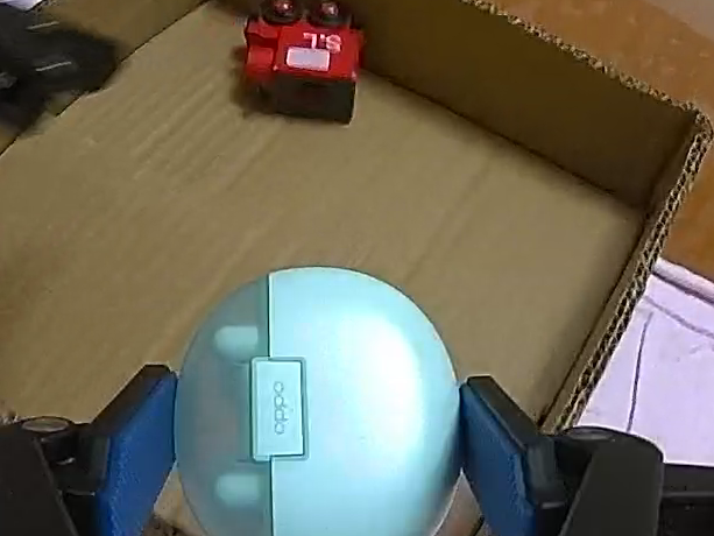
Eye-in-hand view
To place the red toy vehicle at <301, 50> at the cardboard box at <501, 176>, the robot would have to move it horizontally to the right in the image.
The cardboard box at <501, 176> is the target; the vertical direction the red toy vehicle needs to travel in the image is down.
